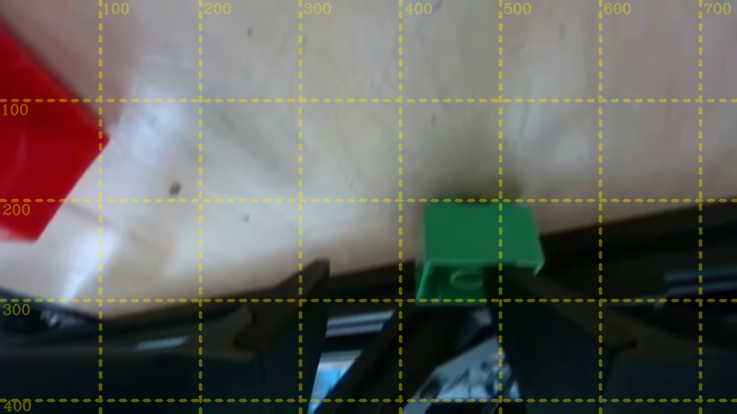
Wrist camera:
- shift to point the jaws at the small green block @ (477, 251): right: 0.019 m, up: 0.009 m
